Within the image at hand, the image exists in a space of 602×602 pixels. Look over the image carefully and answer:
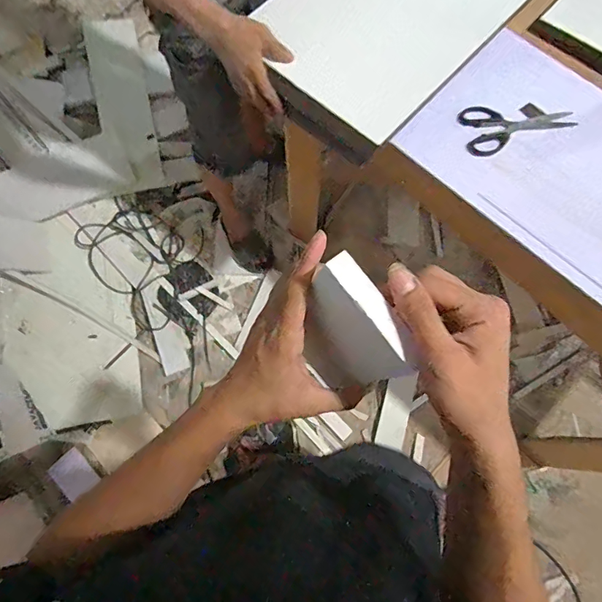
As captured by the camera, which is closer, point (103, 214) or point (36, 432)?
point (36, 432)

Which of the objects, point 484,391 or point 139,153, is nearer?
point 484,391

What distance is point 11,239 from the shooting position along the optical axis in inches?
57.78

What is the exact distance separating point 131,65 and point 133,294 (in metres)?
0.87

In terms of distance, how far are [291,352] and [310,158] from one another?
0.97 m

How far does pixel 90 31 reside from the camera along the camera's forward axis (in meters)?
1.65

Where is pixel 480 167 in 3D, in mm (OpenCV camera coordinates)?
(314, -233, 758)

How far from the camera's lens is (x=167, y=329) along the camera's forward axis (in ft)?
4.88

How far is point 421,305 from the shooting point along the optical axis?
10.54 inches

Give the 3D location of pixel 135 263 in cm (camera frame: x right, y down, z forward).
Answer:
(-58.3, -13.3, 152.7)

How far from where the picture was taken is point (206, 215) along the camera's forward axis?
1567mm

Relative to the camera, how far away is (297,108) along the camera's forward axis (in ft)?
3.58

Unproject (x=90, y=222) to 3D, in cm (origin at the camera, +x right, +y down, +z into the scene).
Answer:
(-74.7, -27.9, 154.1)

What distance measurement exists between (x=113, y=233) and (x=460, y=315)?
150.2 centimetres

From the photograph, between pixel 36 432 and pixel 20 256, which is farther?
pixel 20 256

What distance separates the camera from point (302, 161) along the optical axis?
3.946ft

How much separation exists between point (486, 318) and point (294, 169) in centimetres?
102.8

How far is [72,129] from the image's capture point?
5.311 ft

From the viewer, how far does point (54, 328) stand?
58.58 inches

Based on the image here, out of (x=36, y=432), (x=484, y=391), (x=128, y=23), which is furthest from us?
(x=128, y=23)

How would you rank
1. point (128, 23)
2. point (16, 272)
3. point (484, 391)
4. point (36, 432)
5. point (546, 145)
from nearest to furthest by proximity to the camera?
point (484, 391) → point (546, 145) → point (36, 432) → point (16, 272) → point (128, 23)

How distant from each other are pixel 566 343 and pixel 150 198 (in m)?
1.50

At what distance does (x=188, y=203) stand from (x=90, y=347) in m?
0.60
